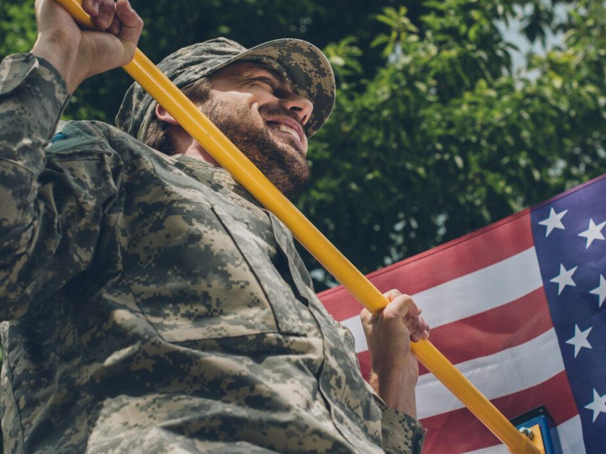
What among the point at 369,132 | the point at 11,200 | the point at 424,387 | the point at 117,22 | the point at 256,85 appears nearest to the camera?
the point at 11,200

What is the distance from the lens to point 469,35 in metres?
6.81

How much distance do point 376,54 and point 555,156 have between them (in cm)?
158

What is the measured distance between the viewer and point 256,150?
272cm

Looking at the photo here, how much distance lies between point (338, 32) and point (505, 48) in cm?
147

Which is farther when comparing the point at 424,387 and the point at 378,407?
the point at 424,387

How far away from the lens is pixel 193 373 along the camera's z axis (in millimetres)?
1809

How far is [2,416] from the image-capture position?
80.9 inches

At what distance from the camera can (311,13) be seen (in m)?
7.76

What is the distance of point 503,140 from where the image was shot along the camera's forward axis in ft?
21.4

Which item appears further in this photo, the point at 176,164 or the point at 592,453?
the point at 592,453

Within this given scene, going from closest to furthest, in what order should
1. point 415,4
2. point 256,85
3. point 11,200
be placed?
point 11,200, point 256,85, point 415,4

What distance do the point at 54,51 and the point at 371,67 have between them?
6017mm

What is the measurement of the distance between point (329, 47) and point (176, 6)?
1.17 meters

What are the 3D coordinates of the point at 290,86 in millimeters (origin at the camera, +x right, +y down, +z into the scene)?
(-33, -366, 2916)

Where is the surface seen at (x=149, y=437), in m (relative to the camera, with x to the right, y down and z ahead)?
(-0.24, 0.32, 1.72)

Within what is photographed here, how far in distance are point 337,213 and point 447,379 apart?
358 cm

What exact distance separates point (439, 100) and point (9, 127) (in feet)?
17.8

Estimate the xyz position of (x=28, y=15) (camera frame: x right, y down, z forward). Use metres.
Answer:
(-1.67, -1.29, 6.88)

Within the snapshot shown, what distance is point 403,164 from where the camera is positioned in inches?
256

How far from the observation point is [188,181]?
2241mm

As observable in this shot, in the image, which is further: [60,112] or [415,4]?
[415,4]

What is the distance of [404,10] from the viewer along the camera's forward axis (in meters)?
6.66
